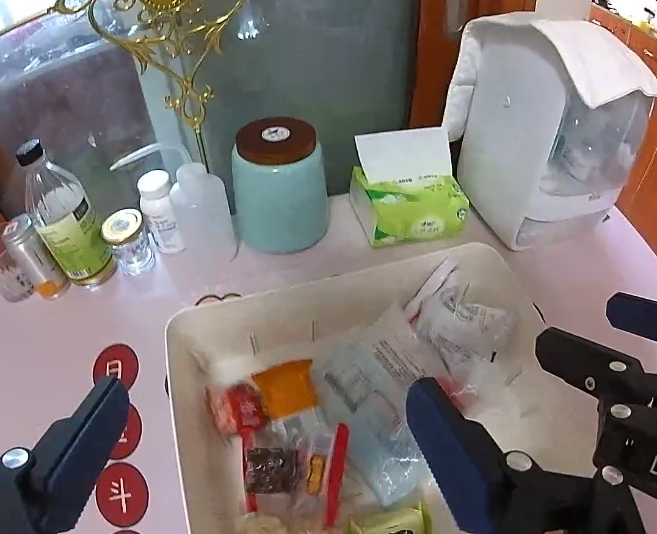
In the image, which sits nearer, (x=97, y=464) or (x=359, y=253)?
(x=97, y=464)

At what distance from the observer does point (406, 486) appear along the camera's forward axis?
26.5cm

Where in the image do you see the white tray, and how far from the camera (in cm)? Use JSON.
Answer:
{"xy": [326, 285], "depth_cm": 32.0}

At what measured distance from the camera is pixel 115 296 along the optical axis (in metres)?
0.395

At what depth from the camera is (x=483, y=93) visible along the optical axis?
39.8 cm

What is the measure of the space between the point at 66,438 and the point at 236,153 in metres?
0.349

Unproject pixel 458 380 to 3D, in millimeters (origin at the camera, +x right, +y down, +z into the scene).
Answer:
(123, 103, 324)

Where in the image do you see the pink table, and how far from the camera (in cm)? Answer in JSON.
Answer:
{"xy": [33, 354], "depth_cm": 33.3}

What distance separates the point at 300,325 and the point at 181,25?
33.5cm

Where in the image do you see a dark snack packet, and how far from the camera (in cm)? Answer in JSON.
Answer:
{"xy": [268, 470], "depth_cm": 26.2}

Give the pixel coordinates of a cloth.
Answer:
(604,59)

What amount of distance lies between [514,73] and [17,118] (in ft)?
1.858

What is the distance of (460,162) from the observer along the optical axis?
0.497 meters

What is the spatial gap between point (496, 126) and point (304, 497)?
1.419ft

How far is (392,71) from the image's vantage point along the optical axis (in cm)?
45.1

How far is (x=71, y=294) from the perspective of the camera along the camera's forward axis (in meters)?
0.394

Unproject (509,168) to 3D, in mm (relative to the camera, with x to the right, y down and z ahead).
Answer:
(219, -116, 401)

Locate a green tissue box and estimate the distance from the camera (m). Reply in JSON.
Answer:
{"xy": [409, 207], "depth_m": 0.424}

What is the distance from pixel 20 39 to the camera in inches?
9.49

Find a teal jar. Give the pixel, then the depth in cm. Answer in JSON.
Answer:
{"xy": [280, 189], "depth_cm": 37.8}

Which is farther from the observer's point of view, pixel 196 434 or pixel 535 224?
pixel 535 224

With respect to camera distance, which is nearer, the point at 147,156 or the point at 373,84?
the point at 147,156

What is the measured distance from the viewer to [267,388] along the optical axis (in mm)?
291
